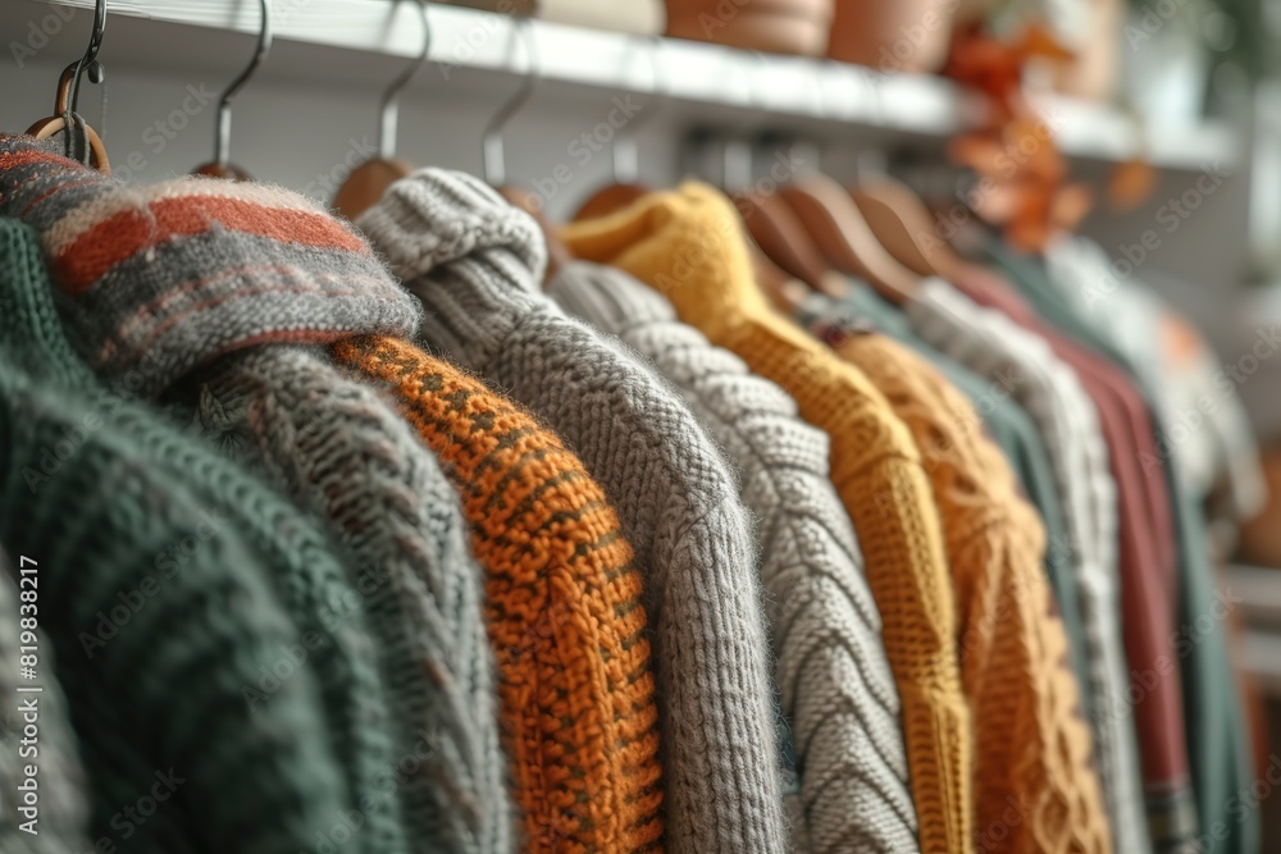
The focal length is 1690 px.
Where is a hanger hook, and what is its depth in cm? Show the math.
Position in the image: (509, 110)
Edge pixels: (488, 183), (528, 17)
Apparent size = sqrt((528 - 488)**2 + (183 - 17)**2) = 171 px
True size ~ 10.6 cm
Depth = focal length * true size / apparent size = 1690 * 10.6 / 171 = 104.8 cm
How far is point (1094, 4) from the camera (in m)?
1.45
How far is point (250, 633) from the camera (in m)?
0.61
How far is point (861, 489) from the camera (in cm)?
84.8
